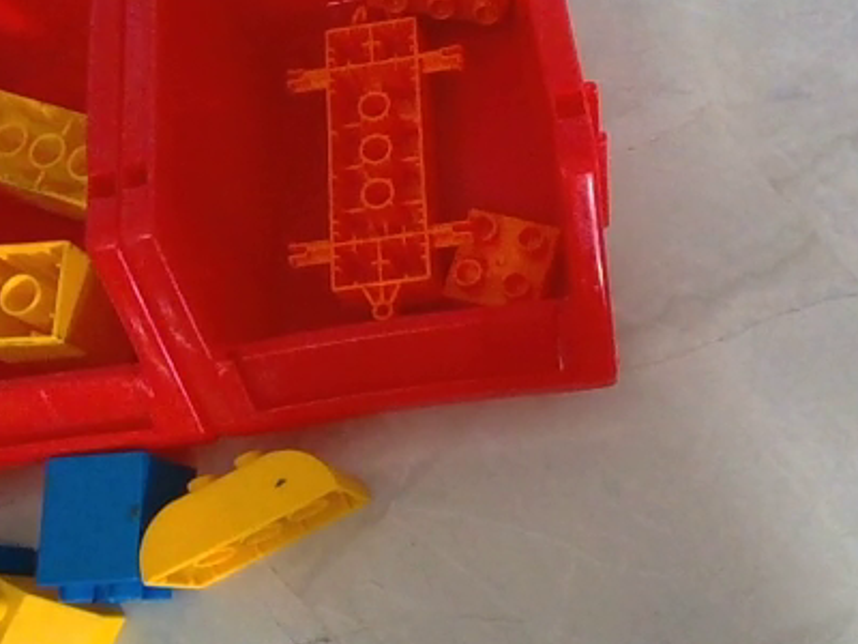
Question: From the camera's view, is the claim 'the sloped yellow lego at [239, 518] is not right of the small yellow lego at [24, 144]' mistaken?
Answer: Yes.

Question: If a person has spotted the small yellow lego at [24, 144], is looking leftward in the picture the right advice for finding the sloped yellow lego at [239, 518]?
Answer: No.

